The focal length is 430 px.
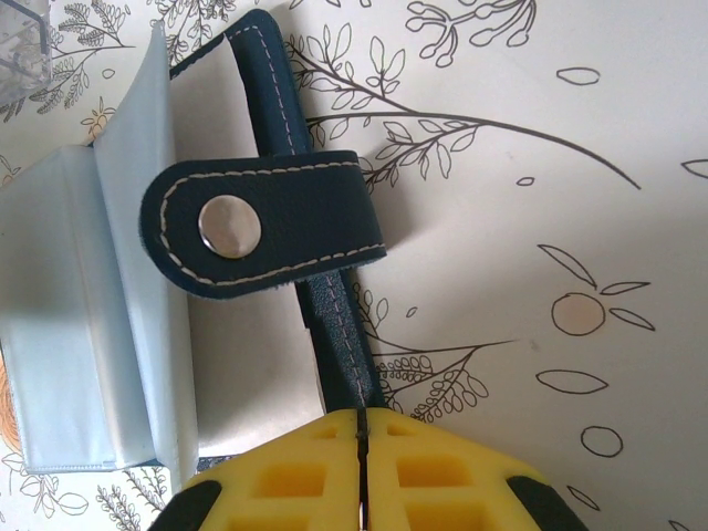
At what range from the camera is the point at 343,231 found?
77mm

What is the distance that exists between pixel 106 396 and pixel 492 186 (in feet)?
0.384

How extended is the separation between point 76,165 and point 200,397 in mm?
77

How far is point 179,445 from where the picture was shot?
0.108 metres

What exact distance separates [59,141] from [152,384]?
0.336ft

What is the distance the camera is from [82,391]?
12.7 cm

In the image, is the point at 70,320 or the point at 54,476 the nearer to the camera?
the point at 70,320

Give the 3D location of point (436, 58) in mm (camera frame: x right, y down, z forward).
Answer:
(16, -42, 87)

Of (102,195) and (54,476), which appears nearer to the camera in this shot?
(102,195)

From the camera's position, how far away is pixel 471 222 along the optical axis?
0.085m

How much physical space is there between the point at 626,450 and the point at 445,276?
44 millimetres

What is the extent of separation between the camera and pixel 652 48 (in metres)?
0.069

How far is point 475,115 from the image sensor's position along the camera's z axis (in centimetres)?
8.3

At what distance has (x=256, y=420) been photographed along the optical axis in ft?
0.354

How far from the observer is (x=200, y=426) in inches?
4.65

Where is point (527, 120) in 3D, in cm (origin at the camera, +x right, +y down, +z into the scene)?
(3.1, -2.7, 7.9)

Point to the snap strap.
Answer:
(267, 225)

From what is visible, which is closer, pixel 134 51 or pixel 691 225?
pixel 691 225
